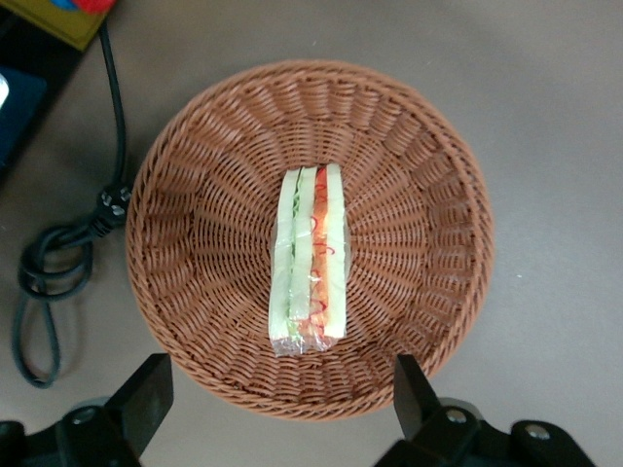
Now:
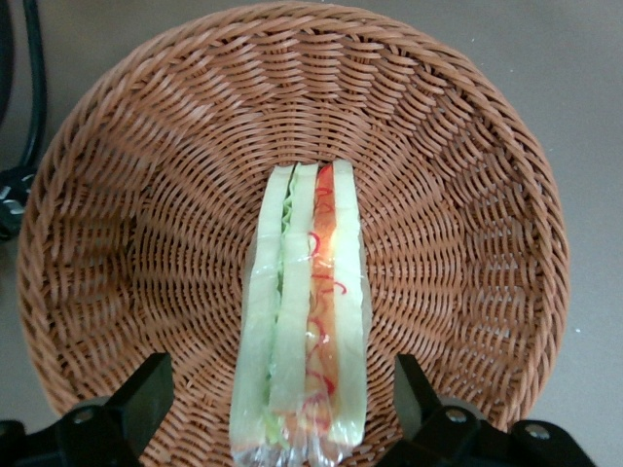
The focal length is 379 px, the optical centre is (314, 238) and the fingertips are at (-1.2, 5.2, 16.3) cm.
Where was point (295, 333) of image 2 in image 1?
[303, 277]
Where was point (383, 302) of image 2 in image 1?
[368, 261]
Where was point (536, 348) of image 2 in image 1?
[471, 286]
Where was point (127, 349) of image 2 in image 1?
[194, 301]
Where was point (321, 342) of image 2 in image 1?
[319, 282]
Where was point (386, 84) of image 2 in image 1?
[361, 108]
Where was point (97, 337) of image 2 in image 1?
[176, 293]
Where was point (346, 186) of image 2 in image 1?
[335, 183]
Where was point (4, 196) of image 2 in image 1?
[108, 203]
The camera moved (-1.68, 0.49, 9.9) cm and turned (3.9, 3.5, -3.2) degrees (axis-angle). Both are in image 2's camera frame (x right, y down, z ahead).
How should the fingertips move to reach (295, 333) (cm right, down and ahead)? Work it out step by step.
Match in image 1: (303, 277)
Lens distortion: small
With the camera's turn undone = (303, 277) rotated by (-3.9, -3.5, 3.2) degrees = (277, 302)
Shift in y = 302 - 333 = -31 px
Pixels from centre = 302 - 238 = 64 px
Depth = (focal length · move down - pixels from centre · move ahead) / shift = (379 · 0.49 - 64 · 9.9) / (-31) = (185.71 - 633.6) / (-31) = -447.89 / (-31) = 14.4 cm
Right of the camera = (x - centre x) · depth / focal length = (295 - 314) · 14.4 / 379 = -0.7 cm
Down from the camera = (y - centre y) · depth / focal length = (333 - 238) · 14.4 / 379 = 3.6 cm
Offset = (right, down, depth) - fingertips = (-0.7, 3.6, 14.4) - (-1.2, 5.2, 16.3) = (0.5, -1.6, -1.9) cm
If I closed now, would that point be between the fingertips? no
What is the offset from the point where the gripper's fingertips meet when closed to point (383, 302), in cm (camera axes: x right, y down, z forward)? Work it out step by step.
Match in image 1: (368, 261)
Lens distortion: small
With the camera's turn undone = (368, 261) rotated by (-3.9, -3.5, 3.2) degrees = (343, 289)
Shift in x = 343 - 383 = -40 px
Pixels from centre = 343 - 314 = 29 px
Depth = (focal length · move right - pixels from centre · move ahead) / shift = (379 · (-1.68) - 29 · 9.9) / (-40) = (-636.72 - 287.1) / (-40) = -923.82 / (-40) = 23.1 cm
Right of the camera = (x - centre x) · depth / focal length = (383 - 314) · 23.1 / 379 = 4.2 cm
Down from the camera = (y - centre y) · depth / focal length = (302 - 238) · 23.1 / 379 = 3.9 cm
Offset = (right, down, depth) - fingertips = (4.2, 3.9, 23.1) - (-1.2, 5.2, 16.3) = (5.4, -1.3, 6.8) cm
If I closed now, would that point be between the fingertips? no
